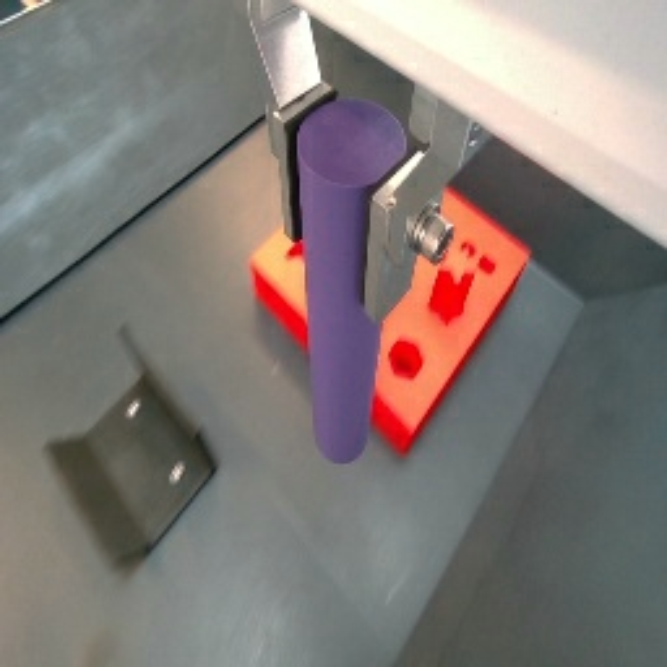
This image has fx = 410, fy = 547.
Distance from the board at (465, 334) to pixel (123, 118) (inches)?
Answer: It's about 18.8 inches.
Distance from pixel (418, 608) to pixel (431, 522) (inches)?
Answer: It's about 2.3 inches.
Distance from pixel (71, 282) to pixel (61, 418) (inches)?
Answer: It's about 5.6 inches.
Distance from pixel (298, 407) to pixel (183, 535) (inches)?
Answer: It's about 5.7 inches.
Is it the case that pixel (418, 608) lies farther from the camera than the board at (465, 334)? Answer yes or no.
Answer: No
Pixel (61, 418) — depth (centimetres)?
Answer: It's 42.7 centimetres away.
